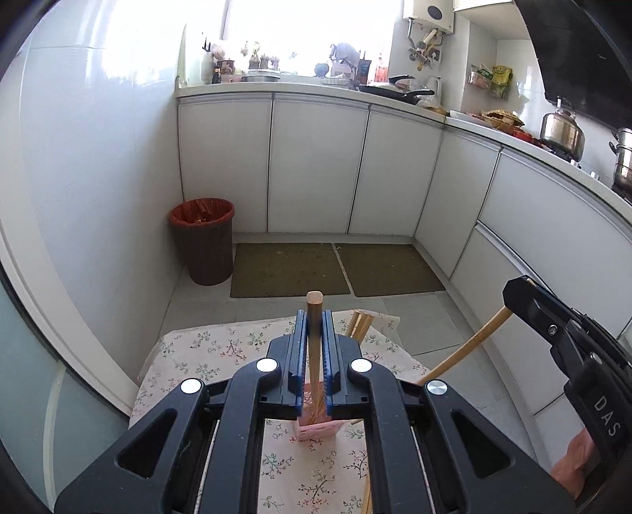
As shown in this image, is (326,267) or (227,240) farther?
(326,267)

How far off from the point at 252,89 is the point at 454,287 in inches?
48.37

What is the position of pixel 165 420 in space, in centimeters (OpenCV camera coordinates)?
(-4.4, 4.7, 4.9)

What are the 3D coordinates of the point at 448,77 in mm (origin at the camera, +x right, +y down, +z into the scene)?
(882, -1201, 1098)

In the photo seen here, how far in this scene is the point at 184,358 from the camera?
0.415 m

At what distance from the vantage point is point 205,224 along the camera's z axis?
771 mm

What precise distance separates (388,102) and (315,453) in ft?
3.844

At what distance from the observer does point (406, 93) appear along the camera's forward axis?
0.912 m

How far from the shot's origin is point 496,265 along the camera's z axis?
73.1 centimetres

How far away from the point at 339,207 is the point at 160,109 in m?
0.901

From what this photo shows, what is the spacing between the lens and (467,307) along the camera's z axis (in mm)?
928

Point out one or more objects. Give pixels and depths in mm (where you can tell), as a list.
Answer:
- round wooden chopstick (315, 336): 119 mm
- pink slotted plastic basket (316, 431)
- frying pan (395, 92): 936 mm

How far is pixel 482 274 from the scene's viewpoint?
0.807 m

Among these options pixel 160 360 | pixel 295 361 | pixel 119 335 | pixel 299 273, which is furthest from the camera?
pixel 299 273

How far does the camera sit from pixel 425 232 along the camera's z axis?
1214 mm

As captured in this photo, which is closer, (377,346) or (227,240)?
(377,346)

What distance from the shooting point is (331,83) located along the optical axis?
1.161 m

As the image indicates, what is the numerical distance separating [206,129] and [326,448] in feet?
3.588
